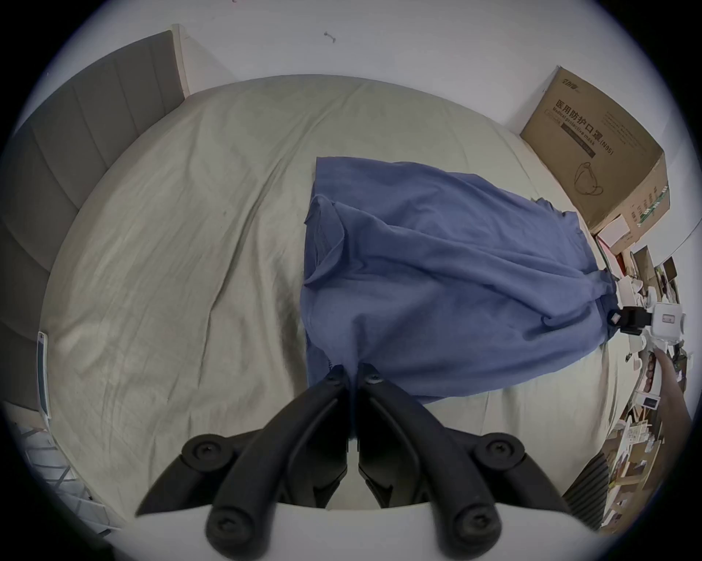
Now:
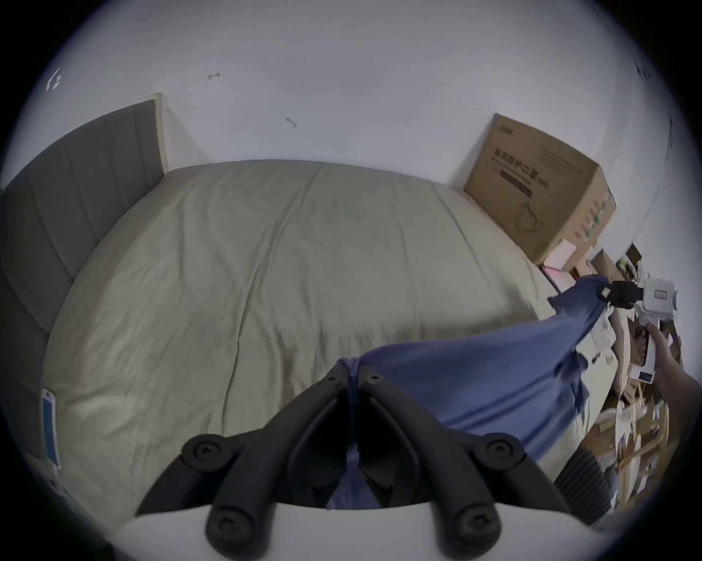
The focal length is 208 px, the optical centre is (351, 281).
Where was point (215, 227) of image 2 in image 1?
[235, 125]
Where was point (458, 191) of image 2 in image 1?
[514, 134]
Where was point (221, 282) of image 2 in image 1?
[232, 173]
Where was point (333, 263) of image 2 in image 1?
[380, 159]
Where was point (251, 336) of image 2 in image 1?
[259, 231]
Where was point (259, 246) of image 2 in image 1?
[286, 137]
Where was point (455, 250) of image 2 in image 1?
[518, 183]
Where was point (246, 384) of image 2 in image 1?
[242, 298]
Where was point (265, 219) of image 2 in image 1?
[297, 115]
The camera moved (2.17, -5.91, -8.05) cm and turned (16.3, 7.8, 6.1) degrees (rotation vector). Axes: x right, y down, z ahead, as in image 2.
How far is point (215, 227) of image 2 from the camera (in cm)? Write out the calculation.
In image 1: (235, 125)
Lens distortion: too large to triangulate
Depth by eye ≈ 38.7 cm
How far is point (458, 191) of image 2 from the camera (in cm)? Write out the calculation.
In image 1: (514, 134)
Lens distortion: too large to triangulate
Depth by eye ≈ 92.7 cm
